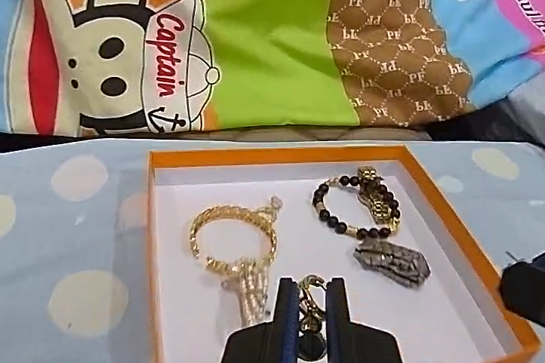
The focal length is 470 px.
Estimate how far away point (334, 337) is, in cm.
9.5
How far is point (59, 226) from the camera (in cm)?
29.0
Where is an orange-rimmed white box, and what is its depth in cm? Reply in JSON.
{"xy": [455, 332], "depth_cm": 27.3}
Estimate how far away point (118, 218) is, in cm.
30.7
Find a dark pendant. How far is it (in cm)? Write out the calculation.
Location: (384, 257)
Edges: (359, 245), (428, 276)
Size in the image = √((428 - 359)² + (276 - 245)²) = 76 px
True size ≈ 5.1 cm
Depth = focal length · true size / size in the image = 470 · 5.1 / 76 = 31.5 cm
